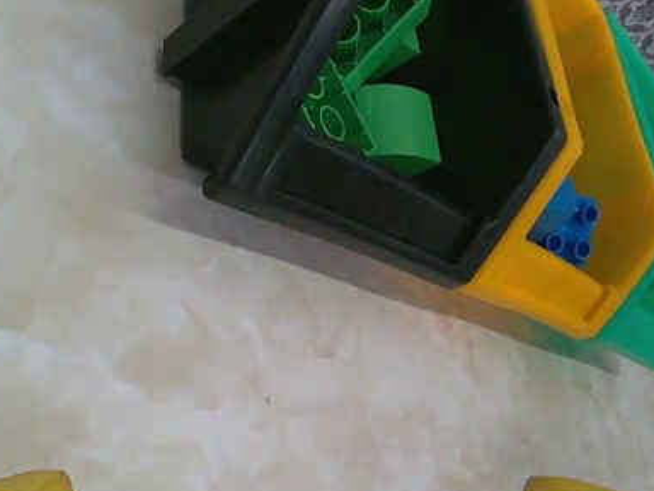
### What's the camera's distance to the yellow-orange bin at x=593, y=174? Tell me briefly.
Measured from the camera, the yellow-orange bin at x=593, y=174 is 0.348m away.

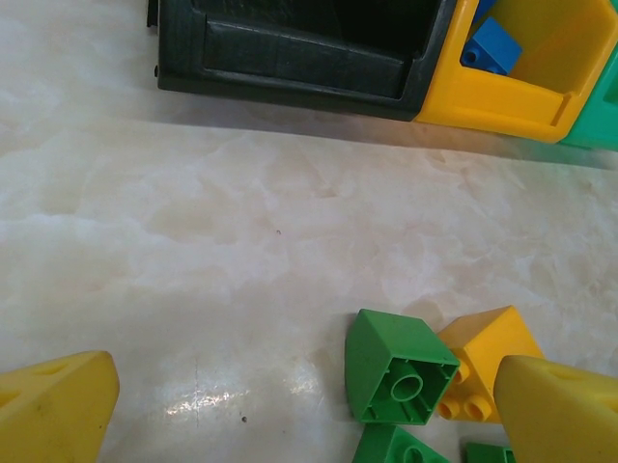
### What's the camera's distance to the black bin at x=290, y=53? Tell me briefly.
Measured from the camera, the black bin at x=290, y=53 is 0.149m away.

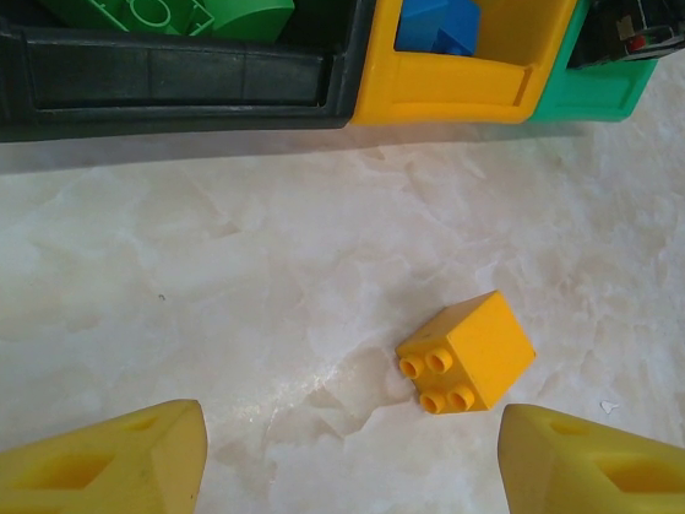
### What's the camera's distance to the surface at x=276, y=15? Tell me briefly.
Measured from the camera, the surface at x=276, y=15 is 0.183m away.

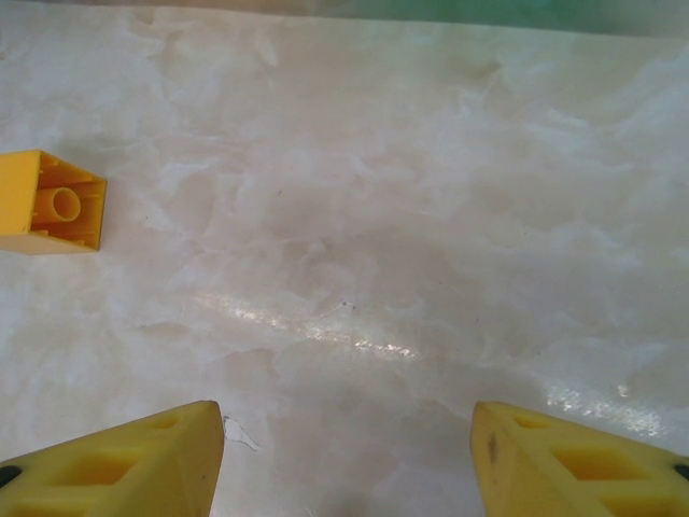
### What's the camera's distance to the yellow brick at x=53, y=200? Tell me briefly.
Measured from the camera, the yellow brick at x=53, y=200 is 0.161m away.

